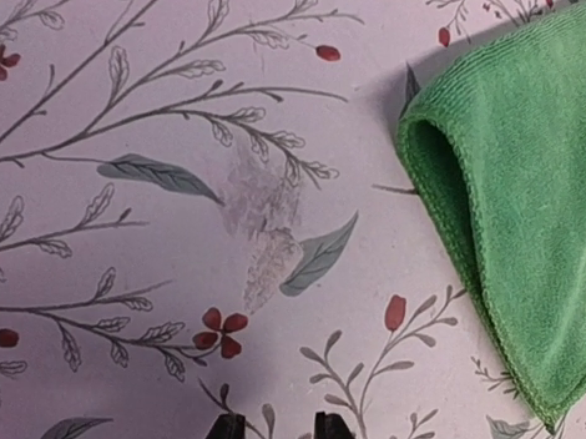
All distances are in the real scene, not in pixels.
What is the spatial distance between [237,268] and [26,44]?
92 millimetres

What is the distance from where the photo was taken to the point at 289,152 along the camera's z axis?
0.122 metres

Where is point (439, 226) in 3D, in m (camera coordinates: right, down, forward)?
(0.048, 0.002, 0.133)

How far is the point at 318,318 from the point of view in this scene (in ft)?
0.400

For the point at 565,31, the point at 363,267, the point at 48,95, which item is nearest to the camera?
the point at 48,95

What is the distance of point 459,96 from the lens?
123 mm

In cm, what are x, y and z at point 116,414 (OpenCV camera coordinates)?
(-4.9, 5.5, 10.4)

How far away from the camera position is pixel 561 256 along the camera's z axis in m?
0.143

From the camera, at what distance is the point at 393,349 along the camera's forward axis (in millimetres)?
128

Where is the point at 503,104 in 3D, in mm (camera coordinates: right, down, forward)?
(76, -41, 136)

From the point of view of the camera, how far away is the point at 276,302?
0.119 meters

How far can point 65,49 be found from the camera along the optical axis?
105 mm

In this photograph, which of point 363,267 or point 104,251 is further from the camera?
point 363,267

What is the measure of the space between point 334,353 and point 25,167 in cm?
10.4

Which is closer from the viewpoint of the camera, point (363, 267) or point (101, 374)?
point (101, 374)

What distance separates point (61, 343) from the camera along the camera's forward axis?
10.1 centimetres

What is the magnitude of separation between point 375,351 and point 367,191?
0.050 meters

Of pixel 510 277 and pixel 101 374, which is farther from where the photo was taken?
pixel 510 277

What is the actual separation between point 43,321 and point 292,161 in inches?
3.31

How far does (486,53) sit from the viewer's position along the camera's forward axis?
133 millimetres

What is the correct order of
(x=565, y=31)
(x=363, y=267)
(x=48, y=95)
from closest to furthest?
1. (x=48, y=95)
2. (x=363, y=267)
3. (x=565, y=31)

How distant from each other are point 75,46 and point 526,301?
0.171 m

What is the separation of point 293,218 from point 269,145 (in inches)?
0.87
